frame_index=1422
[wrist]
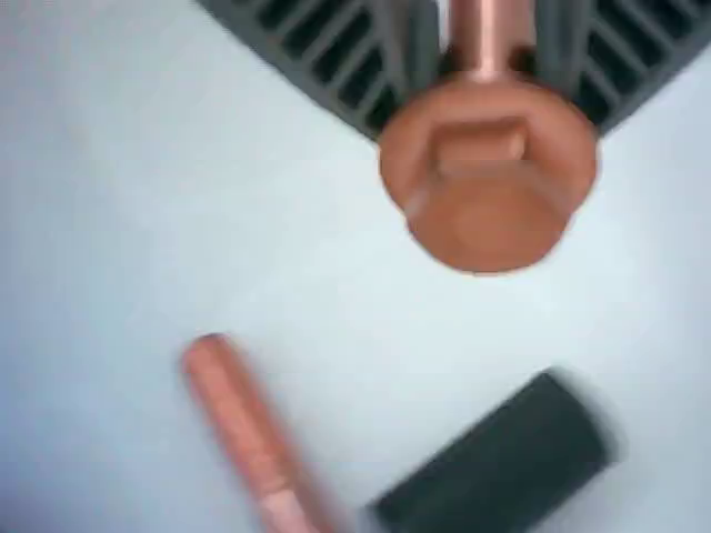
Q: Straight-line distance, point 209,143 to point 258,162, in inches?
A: 0.8 inches
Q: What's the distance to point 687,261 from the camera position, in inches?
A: 7.9 inches
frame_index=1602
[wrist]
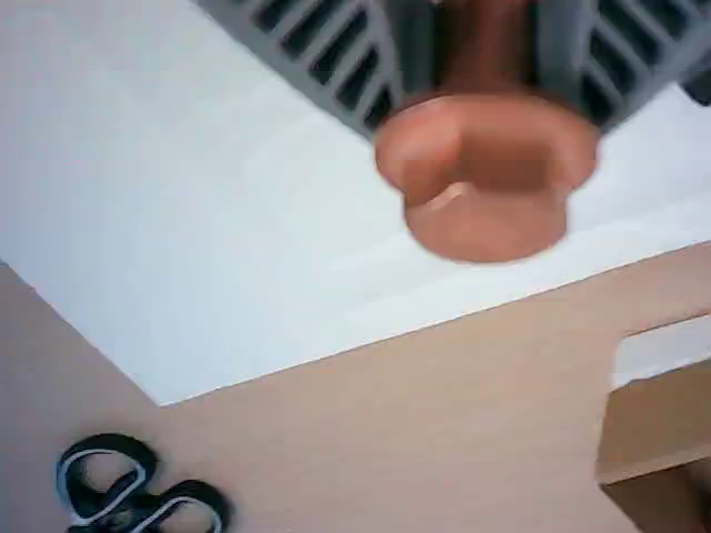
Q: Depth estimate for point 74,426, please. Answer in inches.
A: 9.1 inches
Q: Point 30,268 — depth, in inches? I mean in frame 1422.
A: 8.4 inches
